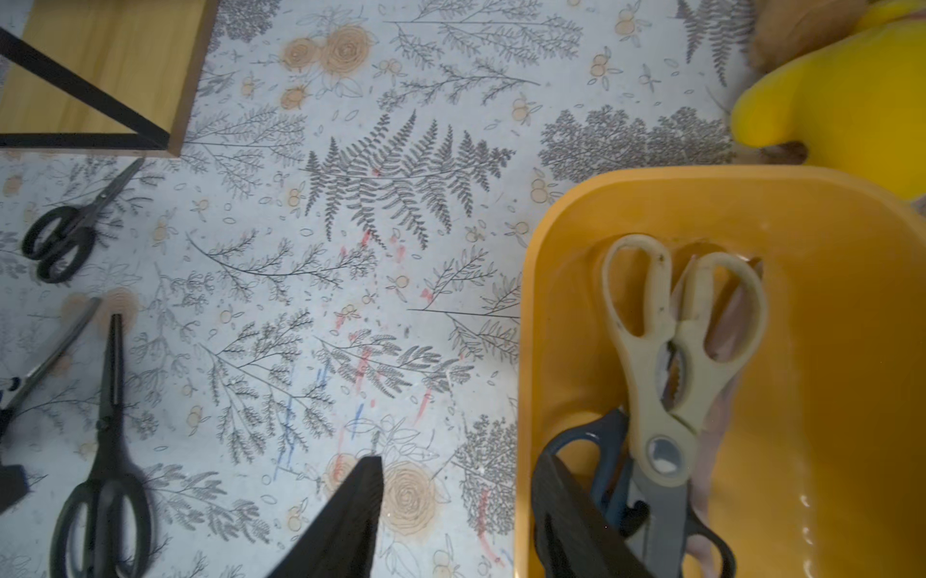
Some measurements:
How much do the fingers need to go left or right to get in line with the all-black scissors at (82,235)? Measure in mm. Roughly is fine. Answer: left 306
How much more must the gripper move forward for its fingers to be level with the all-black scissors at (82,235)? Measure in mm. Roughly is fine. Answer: 186
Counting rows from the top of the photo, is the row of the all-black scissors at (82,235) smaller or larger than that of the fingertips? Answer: smaller
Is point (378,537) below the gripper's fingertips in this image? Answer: yes
